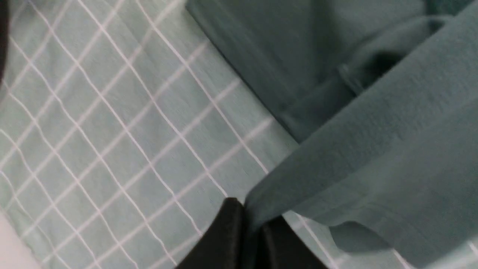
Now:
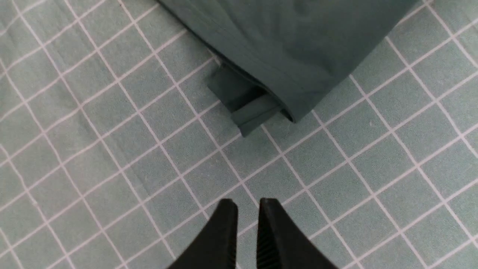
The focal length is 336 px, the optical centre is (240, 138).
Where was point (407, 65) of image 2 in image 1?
out of view
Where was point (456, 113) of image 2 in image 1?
out of view
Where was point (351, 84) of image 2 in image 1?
out of view
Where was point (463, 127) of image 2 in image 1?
out of view
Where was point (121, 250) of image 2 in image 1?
out of view
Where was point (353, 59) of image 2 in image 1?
out of view
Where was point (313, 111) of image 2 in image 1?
out of view
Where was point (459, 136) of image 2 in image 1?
out of view
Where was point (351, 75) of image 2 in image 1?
out of view
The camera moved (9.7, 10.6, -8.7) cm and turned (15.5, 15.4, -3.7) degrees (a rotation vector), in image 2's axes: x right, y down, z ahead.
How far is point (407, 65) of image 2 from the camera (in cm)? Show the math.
Match in image 1: out of view, so can't triangulate
Estimated depth ≈ 32.1 cm
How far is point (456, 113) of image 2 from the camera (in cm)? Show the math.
Match in image 1: out of view, so can't triangulate
Estimated depth ≈ 31.2 cm
